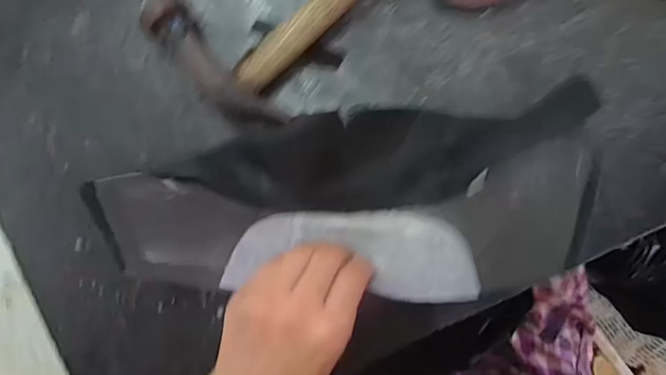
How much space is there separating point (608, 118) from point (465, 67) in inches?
3.95

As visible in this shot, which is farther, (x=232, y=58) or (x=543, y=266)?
(x=232, y=58)

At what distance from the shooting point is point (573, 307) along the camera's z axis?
16.88 inches

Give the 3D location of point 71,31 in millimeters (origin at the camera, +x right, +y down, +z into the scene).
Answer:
(-184, -110, 322)

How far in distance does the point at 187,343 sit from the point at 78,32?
231mm

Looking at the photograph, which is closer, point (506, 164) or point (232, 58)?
point (506, 164)

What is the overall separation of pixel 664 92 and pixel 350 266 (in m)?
0.24

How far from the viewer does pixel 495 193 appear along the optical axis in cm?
26.6

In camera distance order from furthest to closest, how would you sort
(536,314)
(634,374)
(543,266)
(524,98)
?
(634,374), (536,314), (524,98), (543,266)

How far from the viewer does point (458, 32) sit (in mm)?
310

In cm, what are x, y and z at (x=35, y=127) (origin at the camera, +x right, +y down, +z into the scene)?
(-20.9, -4.2, 32.2)

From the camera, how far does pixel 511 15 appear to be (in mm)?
306

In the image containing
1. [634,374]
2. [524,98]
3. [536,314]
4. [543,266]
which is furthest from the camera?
[634,374]

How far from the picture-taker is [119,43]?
323mm

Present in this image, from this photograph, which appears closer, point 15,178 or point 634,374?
point 15,178

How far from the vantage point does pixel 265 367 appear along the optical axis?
0.791ft

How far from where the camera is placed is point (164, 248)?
279 millimetres

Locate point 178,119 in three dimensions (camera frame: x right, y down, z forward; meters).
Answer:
(-0.109, -0.048, 0.322)

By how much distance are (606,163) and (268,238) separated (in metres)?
0.23

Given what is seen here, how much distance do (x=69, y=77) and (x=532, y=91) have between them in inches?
12.62

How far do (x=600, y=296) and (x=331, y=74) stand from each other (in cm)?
96.7

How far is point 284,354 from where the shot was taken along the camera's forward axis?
240mm

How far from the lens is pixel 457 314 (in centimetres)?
30.7
